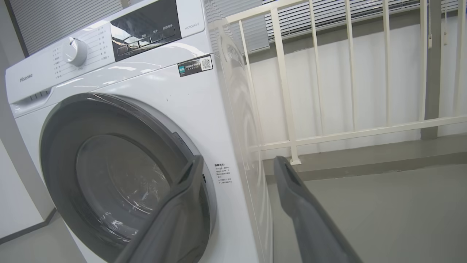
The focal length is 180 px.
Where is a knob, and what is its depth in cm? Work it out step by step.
Pixel: (74, 51)
Opposite edges: (70, 63), (79, 39)
Apparent size = sqrt((79 - 70)^2 + (63 - 39)^2) = 26 px
Physical size ≈ 5.3 cm
Distance = focal length * physical size / apparent size = 180 * 5.3 / 26 = 36.7 cm
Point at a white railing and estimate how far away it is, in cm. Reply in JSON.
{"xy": [326, 138], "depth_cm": 106.0}
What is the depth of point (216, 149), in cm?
35.1
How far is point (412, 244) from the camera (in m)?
0.57
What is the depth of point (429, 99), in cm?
88.4
